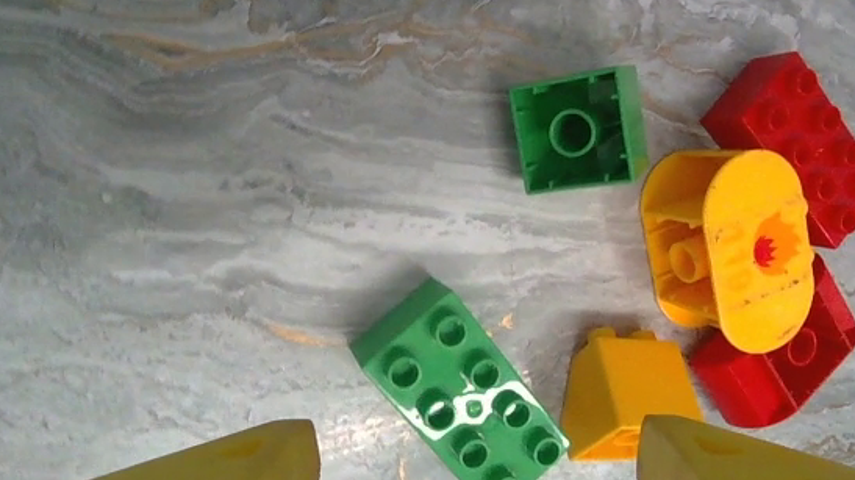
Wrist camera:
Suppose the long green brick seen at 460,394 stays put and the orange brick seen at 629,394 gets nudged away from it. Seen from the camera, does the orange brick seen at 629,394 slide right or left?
right
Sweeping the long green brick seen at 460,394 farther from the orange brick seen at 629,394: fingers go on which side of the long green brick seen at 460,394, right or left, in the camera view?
right
